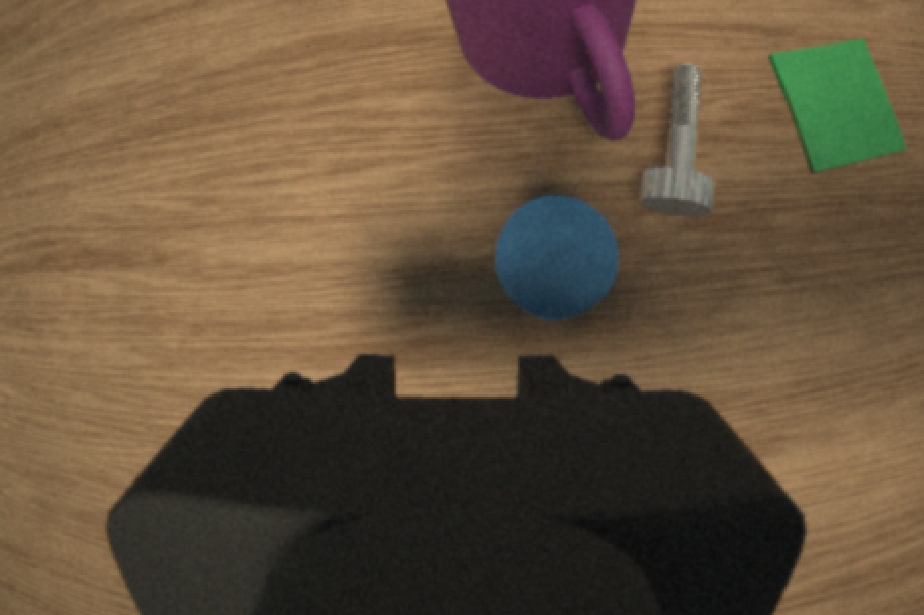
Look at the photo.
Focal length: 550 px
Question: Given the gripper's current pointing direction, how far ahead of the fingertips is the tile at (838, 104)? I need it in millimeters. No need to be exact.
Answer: About 77 mm.

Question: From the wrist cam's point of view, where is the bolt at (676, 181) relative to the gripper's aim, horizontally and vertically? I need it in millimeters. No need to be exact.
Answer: Move the gripper 79 mm right and 48 mm up.

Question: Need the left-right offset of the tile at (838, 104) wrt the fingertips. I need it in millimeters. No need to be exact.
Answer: Looks like 172 mm right.

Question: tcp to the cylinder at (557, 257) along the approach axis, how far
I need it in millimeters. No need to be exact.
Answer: Still 24 mm.

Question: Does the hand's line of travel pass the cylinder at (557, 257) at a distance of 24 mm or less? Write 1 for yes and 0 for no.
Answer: 0

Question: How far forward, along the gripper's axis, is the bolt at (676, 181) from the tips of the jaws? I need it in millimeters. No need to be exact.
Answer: About 53 mm along the axis.

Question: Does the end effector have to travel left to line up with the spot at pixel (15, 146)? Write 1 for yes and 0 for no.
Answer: 1

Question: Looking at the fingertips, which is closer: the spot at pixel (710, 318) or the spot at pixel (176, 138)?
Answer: Should be the spot at pixel (710, 318).

